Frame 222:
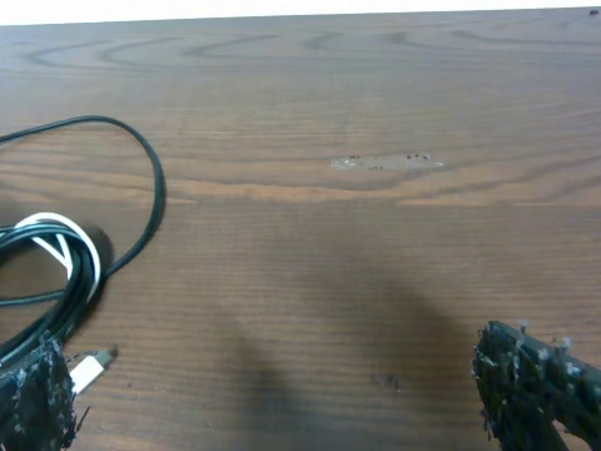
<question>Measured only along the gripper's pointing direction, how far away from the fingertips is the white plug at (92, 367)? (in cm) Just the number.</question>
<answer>8.4</answer>
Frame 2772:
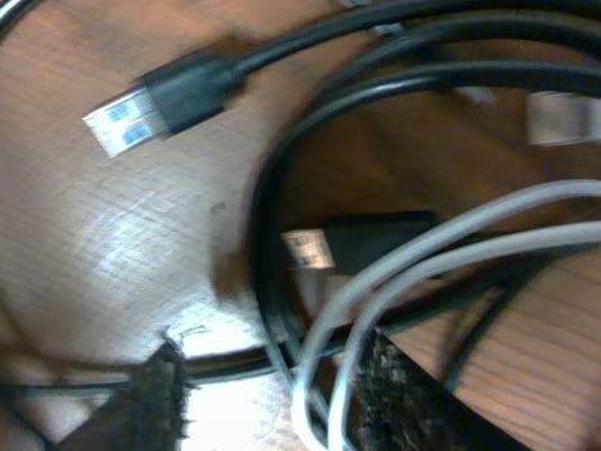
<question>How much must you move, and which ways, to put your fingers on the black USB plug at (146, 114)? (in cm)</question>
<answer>left by 3.0, up by 5.3, forward by 3.8</answer>
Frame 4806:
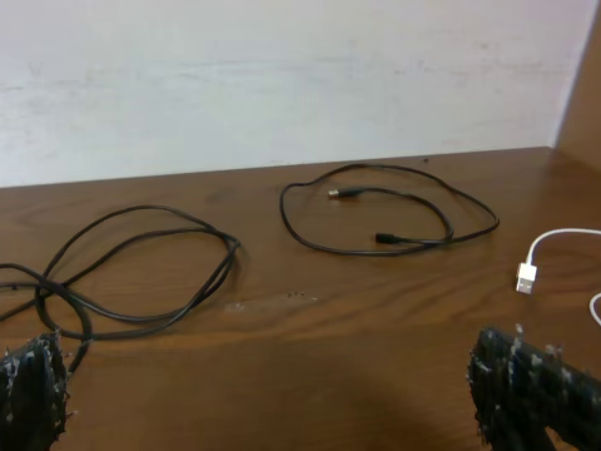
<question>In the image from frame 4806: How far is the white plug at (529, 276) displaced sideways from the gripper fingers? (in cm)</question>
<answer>right by 23.8</answer>
